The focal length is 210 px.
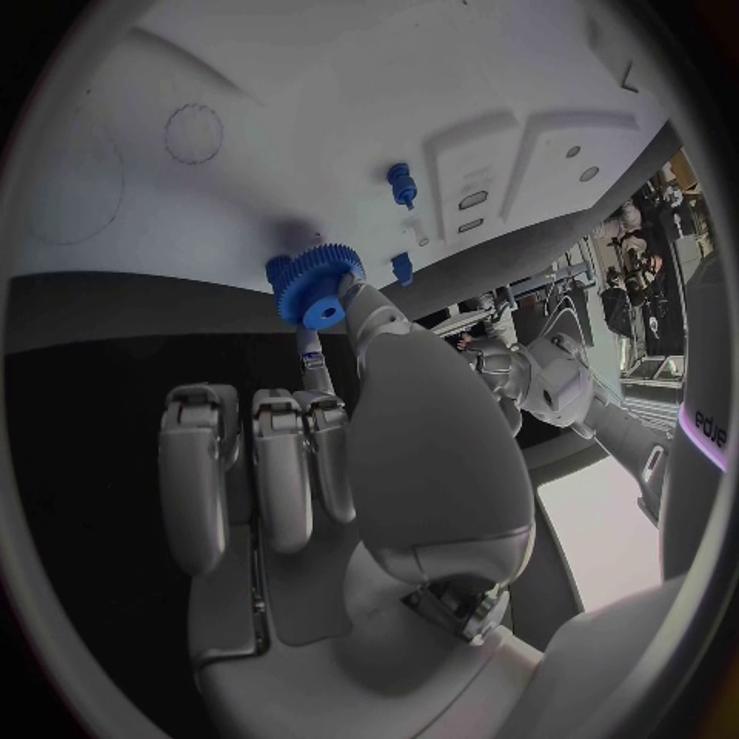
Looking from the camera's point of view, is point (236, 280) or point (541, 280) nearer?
point (236, 280)

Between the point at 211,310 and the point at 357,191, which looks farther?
the point at 211,310

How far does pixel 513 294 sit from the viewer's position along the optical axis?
1.038 meters

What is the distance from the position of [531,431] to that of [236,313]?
3369 mm

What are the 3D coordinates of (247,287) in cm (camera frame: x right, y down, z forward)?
(-9.8, -5.5, 15.2)

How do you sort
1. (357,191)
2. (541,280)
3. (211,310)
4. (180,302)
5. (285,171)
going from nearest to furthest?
(285,171) < (357,191) < (180,302) < (211,310) < (541,280)

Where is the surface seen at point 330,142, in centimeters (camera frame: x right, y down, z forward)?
(-1.5, -8.1, 7.0)

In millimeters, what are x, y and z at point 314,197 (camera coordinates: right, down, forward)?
(-27, -77, 99)

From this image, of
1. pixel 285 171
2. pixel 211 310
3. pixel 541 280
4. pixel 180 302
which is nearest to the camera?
pixel 285 171

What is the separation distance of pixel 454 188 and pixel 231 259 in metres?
0.153

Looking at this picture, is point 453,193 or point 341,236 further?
point 341,236

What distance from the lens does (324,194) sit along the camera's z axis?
0.099 meters

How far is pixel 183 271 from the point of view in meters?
0.099

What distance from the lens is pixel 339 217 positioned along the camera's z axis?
12.2 cm

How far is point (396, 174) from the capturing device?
0.094 metres

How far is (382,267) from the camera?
21.3cm

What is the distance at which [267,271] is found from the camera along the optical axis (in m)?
0.139

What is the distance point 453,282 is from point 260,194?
0.364 metres

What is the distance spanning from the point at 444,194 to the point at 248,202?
0.390 feet

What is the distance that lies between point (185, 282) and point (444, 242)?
0.767ft

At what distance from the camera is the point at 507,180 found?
4.26 inches

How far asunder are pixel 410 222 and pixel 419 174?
0.155 ft

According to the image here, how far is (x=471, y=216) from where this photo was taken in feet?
0.473
